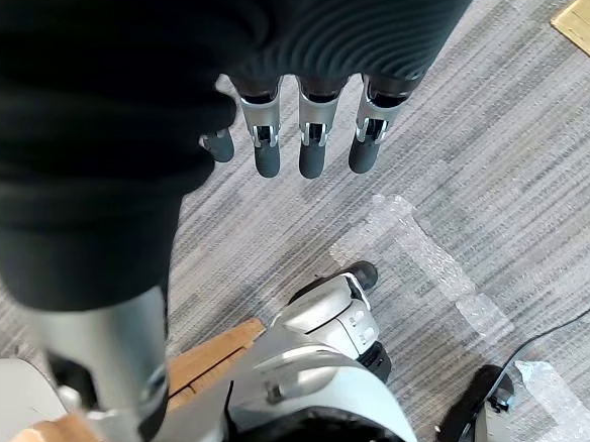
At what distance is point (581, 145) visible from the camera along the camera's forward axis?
573mm

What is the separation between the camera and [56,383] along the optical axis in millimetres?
67

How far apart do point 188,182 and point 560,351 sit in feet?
2.474

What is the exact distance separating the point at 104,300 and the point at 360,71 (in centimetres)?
8.6

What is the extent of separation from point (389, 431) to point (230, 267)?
0.593 metres

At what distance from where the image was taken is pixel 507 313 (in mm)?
582

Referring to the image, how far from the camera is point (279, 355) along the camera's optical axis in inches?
7.76

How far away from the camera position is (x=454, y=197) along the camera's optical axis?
61.1 cm

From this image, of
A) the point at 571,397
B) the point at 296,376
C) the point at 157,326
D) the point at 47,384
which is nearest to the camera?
the point at 157,326

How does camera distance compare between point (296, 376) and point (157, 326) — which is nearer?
point (157, 326)

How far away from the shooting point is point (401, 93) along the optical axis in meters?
0.117

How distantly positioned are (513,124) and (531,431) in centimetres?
57.6

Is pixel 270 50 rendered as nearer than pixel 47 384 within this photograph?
Yes

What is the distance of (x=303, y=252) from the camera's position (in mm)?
663

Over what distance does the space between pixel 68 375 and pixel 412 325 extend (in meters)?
0.642

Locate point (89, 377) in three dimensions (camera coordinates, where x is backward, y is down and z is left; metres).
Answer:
(-0.065, 0.035, 0.046)

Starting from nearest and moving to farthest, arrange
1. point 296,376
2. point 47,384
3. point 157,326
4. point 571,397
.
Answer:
point 157,326 → point 296,376 → point 571,397 → point 47,384

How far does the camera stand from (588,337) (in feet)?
1.818

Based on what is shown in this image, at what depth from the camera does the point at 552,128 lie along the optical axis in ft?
1.915

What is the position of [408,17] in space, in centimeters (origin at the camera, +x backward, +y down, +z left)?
(-7.1, -4.6, -2.5)

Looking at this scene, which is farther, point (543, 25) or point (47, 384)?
point (47, 384)

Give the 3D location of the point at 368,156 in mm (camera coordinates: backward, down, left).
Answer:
(-171, -35, -40)

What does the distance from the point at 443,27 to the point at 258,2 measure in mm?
49
